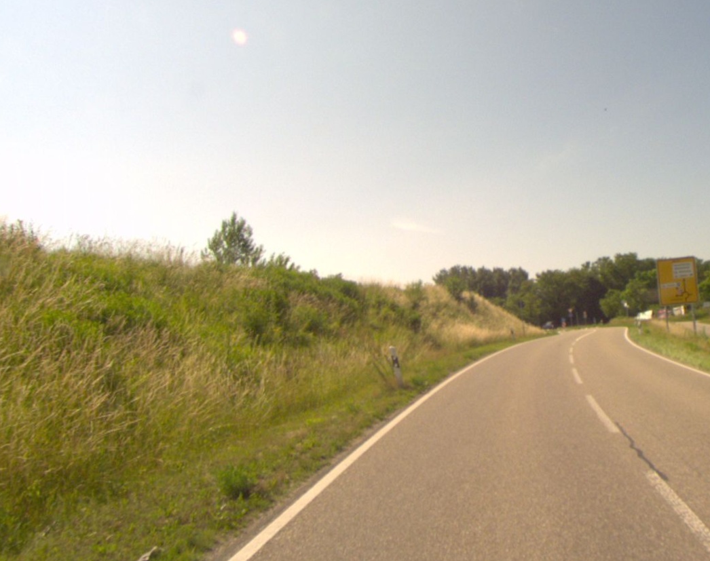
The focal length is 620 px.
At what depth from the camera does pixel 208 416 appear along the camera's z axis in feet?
30.3

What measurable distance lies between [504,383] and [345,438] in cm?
732

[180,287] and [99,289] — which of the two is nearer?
[99,289]

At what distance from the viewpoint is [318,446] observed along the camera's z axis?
331 inches

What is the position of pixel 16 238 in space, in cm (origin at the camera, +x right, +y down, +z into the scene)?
(-625, -73, 1389)

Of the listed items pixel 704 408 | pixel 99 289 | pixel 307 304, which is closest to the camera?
pixel 704 408

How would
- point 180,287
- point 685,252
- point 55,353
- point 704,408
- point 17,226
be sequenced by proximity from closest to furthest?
point 704,408, point 55,353, point 17,226, point 180,287, point 685,252

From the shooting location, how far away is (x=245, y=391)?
12765mm

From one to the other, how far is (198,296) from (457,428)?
37.6 feet

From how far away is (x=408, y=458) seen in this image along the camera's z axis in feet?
24.1

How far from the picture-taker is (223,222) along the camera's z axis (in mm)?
51391

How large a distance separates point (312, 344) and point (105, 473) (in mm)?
12718

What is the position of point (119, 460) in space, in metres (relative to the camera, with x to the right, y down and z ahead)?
(-2.58, 2.11, 7.78)

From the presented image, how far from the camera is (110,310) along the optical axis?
12699 mm

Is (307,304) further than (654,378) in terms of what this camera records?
Yes

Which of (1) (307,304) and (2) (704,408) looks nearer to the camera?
(2) (704,408)

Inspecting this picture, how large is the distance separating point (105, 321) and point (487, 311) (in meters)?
45.0

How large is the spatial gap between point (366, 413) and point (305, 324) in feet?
35.6

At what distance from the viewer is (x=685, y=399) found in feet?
31.1

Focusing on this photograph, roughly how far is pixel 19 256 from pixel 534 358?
47.0 ft

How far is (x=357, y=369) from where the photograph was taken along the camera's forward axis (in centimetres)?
1686

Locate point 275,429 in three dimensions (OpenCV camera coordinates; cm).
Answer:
(-120, 252, 1078)

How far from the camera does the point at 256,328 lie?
17.7 meters
